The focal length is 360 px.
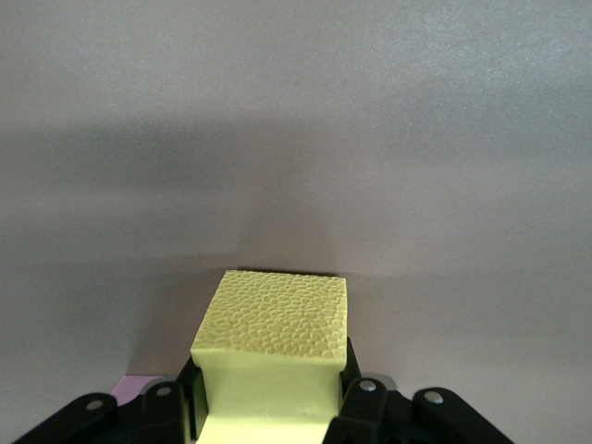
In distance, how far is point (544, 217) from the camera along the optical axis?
168 millimetres

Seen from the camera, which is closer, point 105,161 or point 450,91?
point 450,91

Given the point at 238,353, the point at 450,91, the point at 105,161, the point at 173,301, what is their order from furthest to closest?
1. the point at 173,301
2. the point at 105,161
3. the point at 450,91
4. the point at 238,353

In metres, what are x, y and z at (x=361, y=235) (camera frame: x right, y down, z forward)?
(0.031, 0.006, 0.176)

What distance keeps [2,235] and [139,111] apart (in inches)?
4.21

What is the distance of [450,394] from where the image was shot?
10.7 centimetres

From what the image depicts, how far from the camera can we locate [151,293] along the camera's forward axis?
0.638 feet

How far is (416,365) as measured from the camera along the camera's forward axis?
0.651 feet

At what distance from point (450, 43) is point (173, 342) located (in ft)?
0.67

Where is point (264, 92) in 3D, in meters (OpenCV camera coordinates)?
(-0.015, -0.058, 0.159)

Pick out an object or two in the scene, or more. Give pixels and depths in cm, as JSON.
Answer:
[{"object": "yellow block", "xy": [273, 347], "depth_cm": 12.4}]

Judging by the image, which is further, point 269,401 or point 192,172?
point 192,172

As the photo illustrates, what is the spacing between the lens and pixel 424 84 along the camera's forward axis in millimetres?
154

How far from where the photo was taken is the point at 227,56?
0.511ft

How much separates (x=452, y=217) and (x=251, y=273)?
0.10 metres

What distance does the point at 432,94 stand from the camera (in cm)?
15.5

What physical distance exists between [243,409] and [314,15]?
15.8cm

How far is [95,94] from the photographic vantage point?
16.5cm
